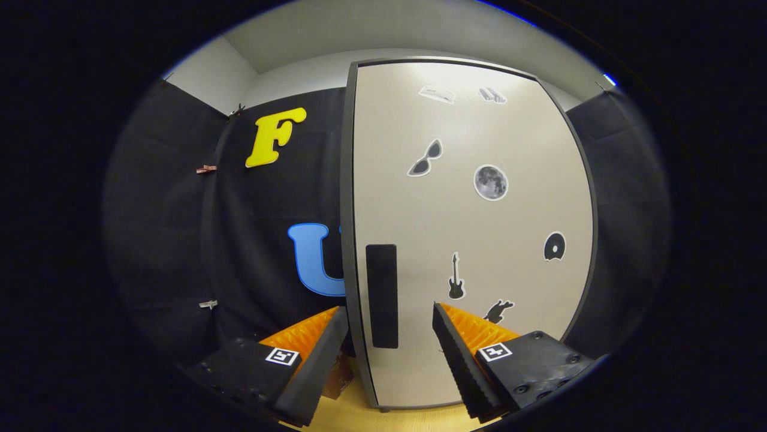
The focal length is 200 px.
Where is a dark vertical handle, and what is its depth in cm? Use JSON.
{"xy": [382, 295], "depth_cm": 20.5}
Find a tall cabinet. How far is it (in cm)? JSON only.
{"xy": [473, 228], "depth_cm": 20.2}
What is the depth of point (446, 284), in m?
0.203
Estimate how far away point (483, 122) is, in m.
0.202
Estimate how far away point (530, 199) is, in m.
0.196
